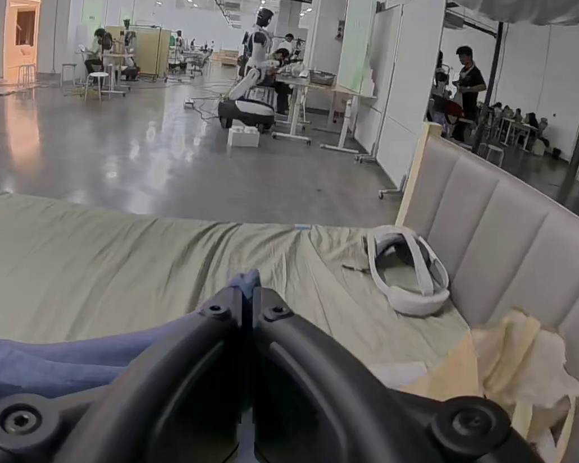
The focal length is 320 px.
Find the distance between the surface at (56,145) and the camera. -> 2.41 meters.
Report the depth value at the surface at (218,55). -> 5.67 meters.
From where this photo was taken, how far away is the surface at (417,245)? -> 0.79 meters.
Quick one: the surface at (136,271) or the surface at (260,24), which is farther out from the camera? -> The surface at (260,24).
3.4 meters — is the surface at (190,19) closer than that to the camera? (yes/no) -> No.
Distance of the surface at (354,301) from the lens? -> 0.75 meters.
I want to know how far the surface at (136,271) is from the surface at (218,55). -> 6.27 meters.
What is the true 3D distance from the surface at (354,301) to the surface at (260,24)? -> 3.59 meters.
